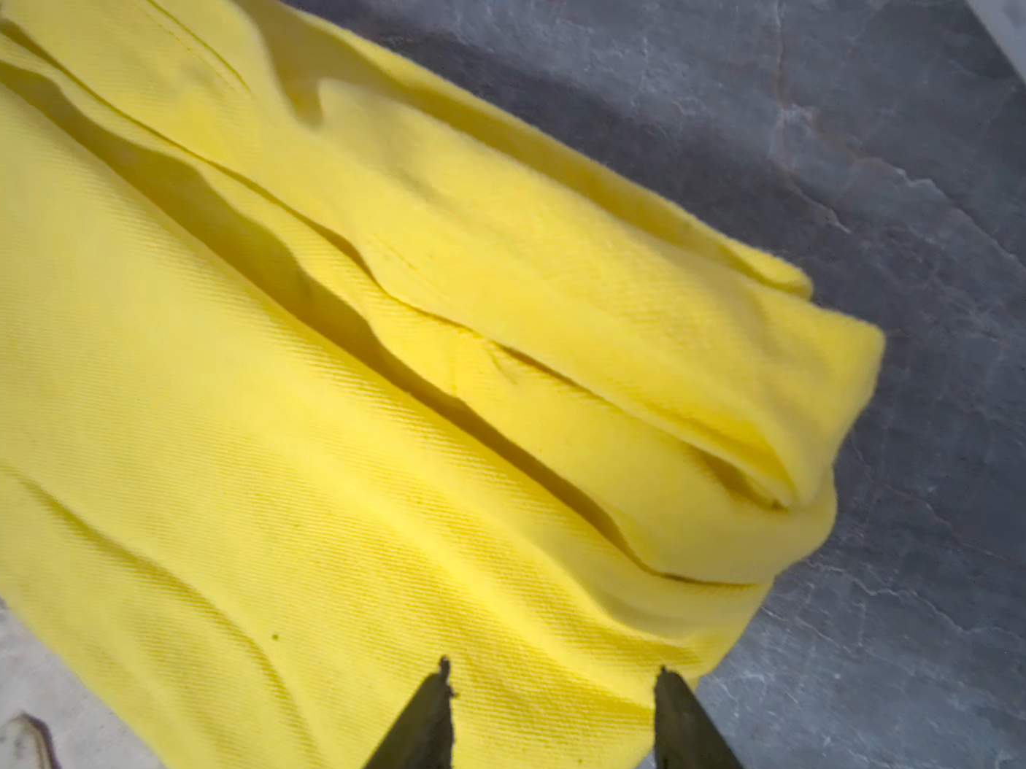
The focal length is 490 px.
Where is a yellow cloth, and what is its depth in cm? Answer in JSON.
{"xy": [326, 393], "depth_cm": 14.4}
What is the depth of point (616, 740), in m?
0.133
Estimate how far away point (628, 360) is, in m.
0.121
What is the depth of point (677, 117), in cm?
16.1
